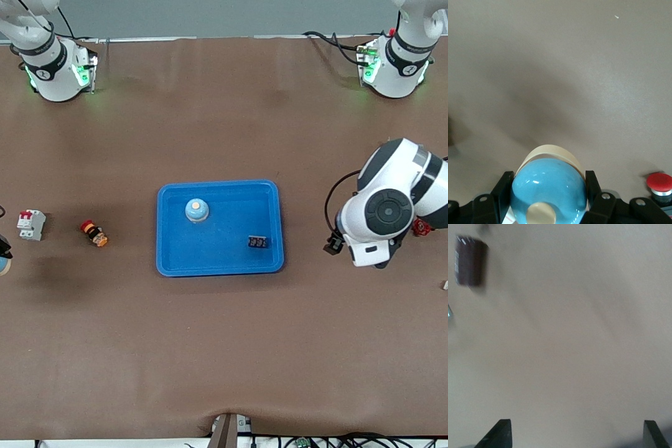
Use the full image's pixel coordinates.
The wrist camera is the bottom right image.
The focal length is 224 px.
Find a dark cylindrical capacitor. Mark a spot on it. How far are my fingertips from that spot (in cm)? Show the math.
Where the fingertips would meet: at (577, 432), depth ~ 16.4 cm
Dark cylindrical capacitor: at (470, 260), depth ~ 28.8 cm
Ahead = object depth - fingertip depth = 28.8 - 16.4 = 12.4 cm
Right of the fingertips ~ -14.7 cm
Down from the fingertips ~ -17.6 cm
Total distance = sqrt(ahead**2 + right**2 + down**2) = sqrt(12.4**2 + (-14.7)**2 + (-17.6)**2) = 26.1 cm
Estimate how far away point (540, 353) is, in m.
0.32
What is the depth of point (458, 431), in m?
0.40
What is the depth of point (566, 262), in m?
0.27
